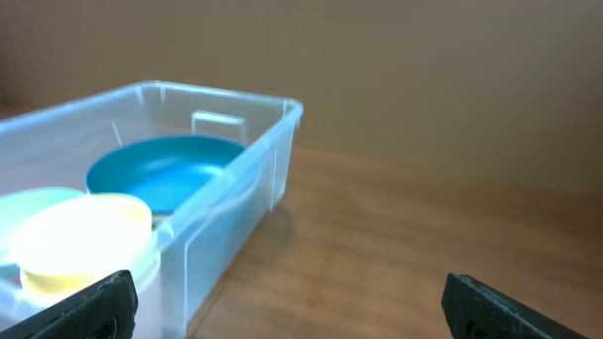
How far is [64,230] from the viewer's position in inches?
7.87

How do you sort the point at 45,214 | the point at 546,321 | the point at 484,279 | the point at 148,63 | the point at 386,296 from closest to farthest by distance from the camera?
the point at 546,321, the point at 45,214, the point at 386,296, the point at 484,279, the point at 148,63

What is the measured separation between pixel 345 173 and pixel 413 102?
0.17 meters

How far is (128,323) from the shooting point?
0.294 ft

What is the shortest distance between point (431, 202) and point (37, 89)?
94.6 centimetres

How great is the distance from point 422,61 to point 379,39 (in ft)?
0.26

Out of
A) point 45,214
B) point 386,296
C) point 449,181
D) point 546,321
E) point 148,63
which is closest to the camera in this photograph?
point 546,321

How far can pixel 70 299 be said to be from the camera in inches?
2.80

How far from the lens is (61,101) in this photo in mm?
786

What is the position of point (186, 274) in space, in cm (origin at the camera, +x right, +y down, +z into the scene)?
(-8.9, 8.1, 24.8)

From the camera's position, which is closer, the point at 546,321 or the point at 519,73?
the point at 546,321

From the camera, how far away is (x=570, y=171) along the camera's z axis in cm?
53.4

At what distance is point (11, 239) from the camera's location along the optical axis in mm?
310

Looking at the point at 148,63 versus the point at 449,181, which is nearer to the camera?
the point at 449,181

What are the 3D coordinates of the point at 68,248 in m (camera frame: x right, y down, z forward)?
(-0.138, 0.047, 0.187)

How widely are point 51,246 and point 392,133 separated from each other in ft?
1.72

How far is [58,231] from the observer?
0.651 feet

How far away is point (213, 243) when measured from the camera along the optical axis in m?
0.29

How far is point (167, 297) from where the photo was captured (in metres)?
0.23

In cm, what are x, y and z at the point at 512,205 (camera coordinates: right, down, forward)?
(33.3, 5.7, 50.9)

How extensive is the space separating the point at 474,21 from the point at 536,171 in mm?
276

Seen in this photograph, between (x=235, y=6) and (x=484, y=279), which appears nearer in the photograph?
(x=484, y=279)

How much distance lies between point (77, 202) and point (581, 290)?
496 mm
